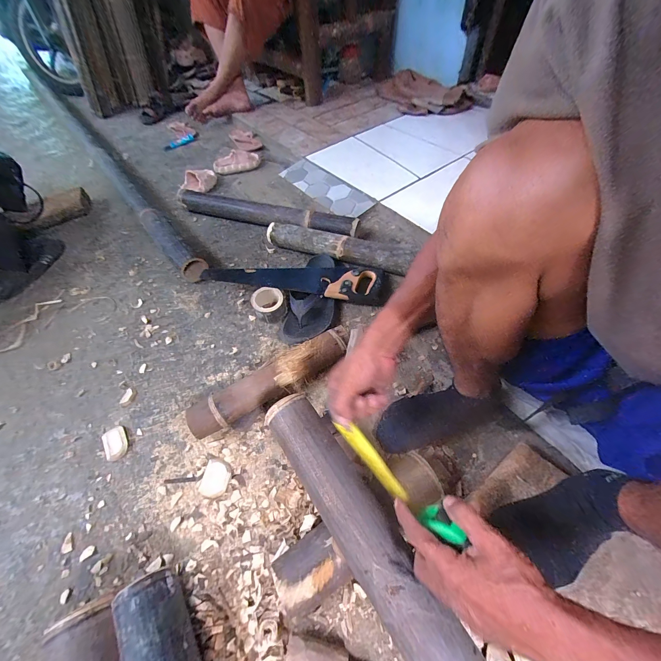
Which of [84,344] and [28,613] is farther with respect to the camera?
[84,344]

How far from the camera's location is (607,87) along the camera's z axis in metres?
0.147

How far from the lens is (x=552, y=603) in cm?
23.6

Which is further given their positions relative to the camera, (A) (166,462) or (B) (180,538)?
(A) (166,462)

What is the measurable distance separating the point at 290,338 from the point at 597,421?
1.701 feet

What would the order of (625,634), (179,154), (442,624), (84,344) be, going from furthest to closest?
(179,154), (84,344), (442,624), (625,634)

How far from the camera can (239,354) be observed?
2.190 ft

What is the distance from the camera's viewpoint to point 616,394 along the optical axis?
31.5 centimetres

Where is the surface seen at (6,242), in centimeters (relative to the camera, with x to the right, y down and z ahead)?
(-83.7, -22.7, 74.3)

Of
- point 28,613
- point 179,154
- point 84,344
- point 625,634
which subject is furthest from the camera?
point 179,154

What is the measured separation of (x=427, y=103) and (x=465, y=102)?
0.167m

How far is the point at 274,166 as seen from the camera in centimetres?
109.7

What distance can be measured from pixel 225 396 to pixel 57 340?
495 millimetres

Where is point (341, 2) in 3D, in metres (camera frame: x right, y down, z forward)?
(0.045, -1.343, 1.177)

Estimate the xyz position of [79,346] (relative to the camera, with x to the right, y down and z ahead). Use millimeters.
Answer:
(-599, 37, 686)

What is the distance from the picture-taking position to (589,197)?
0.548 ft

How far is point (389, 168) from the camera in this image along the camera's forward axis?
1134 mm

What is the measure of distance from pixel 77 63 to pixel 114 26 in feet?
0.753

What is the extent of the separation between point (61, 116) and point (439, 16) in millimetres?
1665

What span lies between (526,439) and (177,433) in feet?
2.172

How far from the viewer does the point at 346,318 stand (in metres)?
0.711

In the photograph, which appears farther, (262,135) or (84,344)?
(262,135)

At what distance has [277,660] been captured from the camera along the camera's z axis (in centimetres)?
39.0
